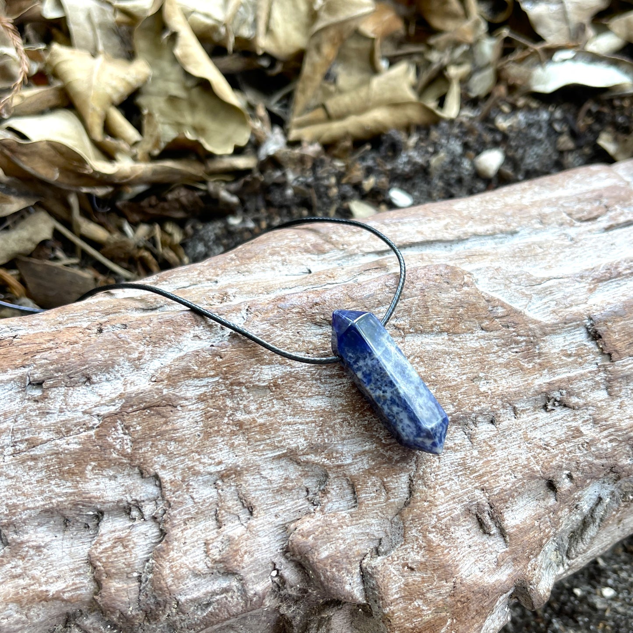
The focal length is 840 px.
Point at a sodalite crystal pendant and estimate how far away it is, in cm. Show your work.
Pixel: (388, 381)
Opposite edges: (337, 310), (440, 452)
Apparent size = sqrt((440 - 337)**2 + (452 - 310)**2) = 175 px
Actual size ~ 4.0 cm
Depth = focal length * actual size / apparent size = 840 * 4.0 / 175 = 19.2 cm
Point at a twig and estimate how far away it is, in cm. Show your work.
Pixel: (92, 250)
Opposite edges: (51, 218), (133, 278)
Apparent size = sqrt((133 - 51)**2 + (278 - 218)**2) = 102 px
Actual size ~ 3.1 cm
Depth = focal length * actual size / apparent size = 840 * 3.1 / 102 = 25.5 cm
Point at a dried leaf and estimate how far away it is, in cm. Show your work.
Pixel: (366, 123)
Opposite edges: (288, 136), (431, 111)
Apparent size = sqrt((431 - 288)**2 + (136 - 111)**2) = 145 px
Actual size ~ 4.8 cm
Depth = focal length * actual size / apparent size = 840 * 4.8 / 145 = 27.8 cm
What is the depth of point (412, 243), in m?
0.23
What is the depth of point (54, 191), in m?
0.24
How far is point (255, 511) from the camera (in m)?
0.19
